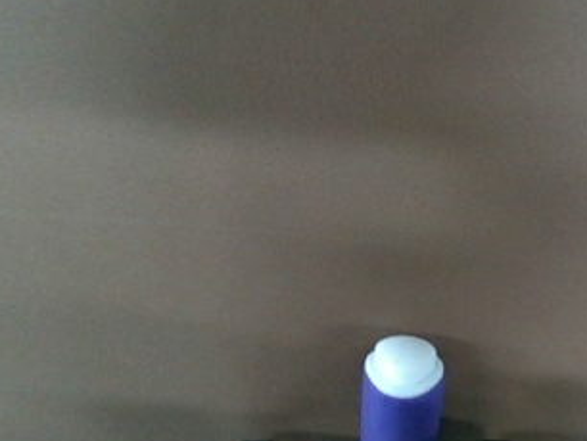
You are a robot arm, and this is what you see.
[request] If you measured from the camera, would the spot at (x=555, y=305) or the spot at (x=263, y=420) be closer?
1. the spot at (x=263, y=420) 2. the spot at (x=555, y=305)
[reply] 2
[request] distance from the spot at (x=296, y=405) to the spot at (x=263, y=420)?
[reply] 8 mm
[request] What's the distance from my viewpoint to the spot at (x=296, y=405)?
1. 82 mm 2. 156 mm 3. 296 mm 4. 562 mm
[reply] 2
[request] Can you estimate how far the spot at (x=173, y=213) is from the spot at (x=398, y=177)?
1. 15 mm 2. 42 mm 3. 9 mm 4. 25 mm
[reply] 2
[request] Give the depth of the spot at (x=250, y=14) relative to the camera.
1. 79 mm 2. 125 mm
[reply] 2
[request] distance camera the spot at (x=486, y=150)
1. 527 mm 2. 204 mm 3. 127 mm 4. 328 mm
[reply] 3
